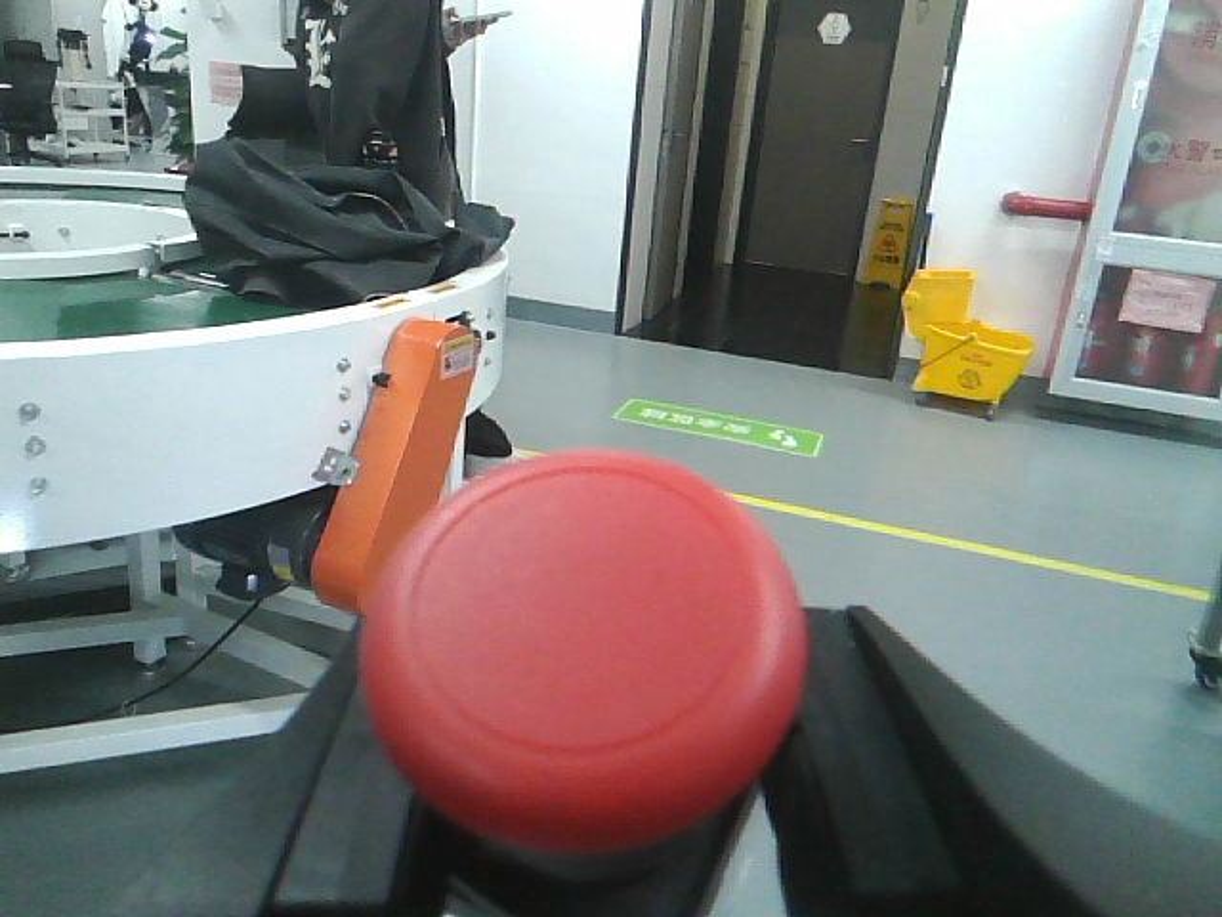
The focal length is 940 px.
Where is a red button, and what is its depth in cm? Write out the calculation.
Location: (583, 669)
Opposite edges: (390, 750), (779, 555)
Size in the image = √((779 - 390)² + (750 - 555)²) = 435 px
Actual size ≈ 3.7 cm
Distance from the camera = focal length · actual size / size in the image = 940 · 3.7 / 435 = 8.0 cm
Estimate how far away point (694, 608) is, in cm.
7.8
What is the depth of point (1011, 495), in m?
3.15
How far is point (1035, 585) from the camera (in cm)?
255.4
